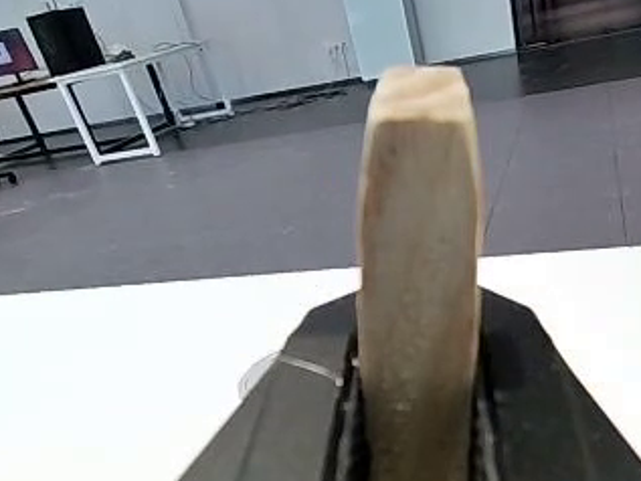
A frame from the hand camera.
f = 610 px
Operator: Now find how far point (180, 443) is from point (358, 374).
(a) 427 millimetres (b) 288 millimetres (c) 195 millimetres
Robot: b
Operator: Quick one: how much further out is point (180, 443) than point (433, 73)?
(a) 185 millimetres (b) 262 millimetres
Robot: b
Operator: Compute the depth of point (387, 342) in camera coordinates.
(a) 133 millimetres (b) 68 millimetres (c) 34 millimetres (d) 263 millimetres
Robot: b
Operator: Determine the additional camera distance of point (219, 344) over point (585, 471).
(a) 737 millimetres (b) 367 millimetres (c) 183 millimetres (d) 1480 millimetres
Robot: b
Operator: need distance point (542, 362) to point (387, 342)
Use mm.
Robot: 19 millimetres.
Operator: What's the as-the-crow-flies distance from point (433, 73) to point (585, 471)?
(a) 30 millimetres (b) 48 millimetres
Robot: b
